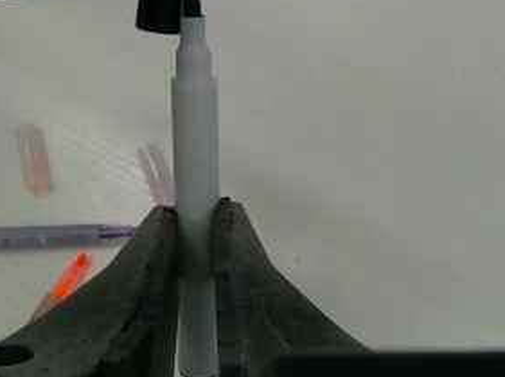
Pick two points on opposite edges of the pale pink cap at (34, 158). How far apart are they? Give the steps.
Physical size ≈ 4.3 cm
Edges: (28, 125), (41, 196)
Size in the image = √((41 - 28)² + (196 - 125)²) = 72 px
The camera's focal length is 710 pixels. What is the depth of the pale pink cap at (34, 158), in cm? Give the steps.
Depth = focal length · physical size / size in the image = 710 · 4.3 / 72 = 42.4 cm
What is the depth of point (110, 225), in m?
0.380
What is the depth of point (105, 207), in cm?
38.4
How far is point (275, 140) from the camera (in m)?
0.382
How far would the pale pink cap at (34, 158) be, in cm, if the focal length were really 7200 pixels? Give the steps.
Depth = focal length · physical size / size in the image = 7200 · 4.3 / 72 = 430.0 cm
